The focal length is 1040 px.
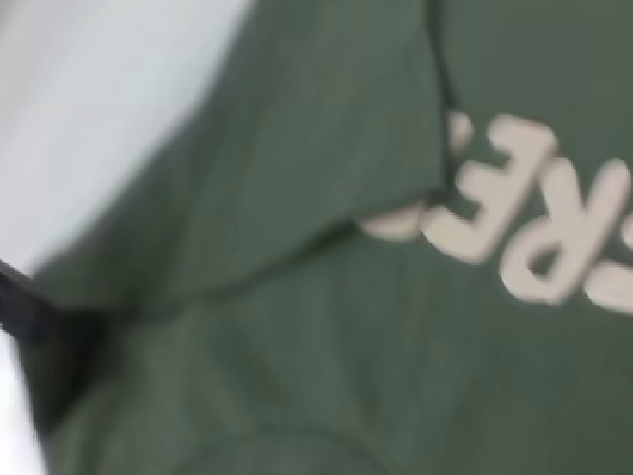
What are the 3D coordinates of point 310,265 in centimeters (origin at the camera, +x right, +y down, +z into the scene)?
(-0.2, 1.1, 41.7)

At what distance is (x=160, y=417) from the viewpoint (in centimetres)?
42.9

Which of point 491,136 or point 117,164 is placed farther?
point 117,164

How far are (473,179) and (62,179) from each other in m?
0.327

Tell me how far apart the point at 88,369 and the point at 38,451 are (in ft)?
0.167

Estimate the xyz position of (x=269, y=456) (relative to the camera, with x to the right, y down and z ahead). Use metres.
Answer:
(-0.017, 0.079, 0.371)

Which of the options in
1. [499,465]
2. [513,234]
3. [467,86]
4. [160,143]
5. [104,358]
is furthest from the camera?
[160,143]

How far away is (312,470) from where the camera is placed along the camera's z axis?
0.352 metres

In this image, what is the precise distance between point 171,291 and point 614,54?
221 mm

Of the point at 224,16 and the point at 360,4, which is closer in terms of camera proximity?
the point at 360,4

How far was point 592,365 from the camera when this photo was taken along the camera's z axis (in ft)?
0.980

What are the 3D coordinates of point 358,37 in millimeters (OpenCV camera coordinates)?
(19, -90, 479)

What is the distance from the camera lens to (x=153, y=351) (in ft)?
1.501

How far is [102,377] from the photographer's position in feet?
1.558

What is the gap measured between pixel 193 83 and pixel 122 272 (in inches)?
4.89

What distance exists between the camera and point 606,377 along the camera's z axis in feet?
0.961

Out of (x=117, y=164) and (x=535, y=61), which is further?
(x=117, y=164)

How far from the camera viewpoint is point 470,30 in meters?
0.422

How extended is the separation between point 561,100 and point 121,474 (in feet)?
0.750

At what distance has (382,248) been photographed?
0.393m

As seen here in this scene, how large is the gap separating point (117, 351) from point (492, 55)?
0.697 feet

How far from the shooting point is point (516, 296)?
33.3 centimetres

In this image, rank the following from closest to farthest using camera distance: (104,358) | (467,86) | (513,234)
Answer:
1. (513,234)
2. (467,86)
3. (104,358)
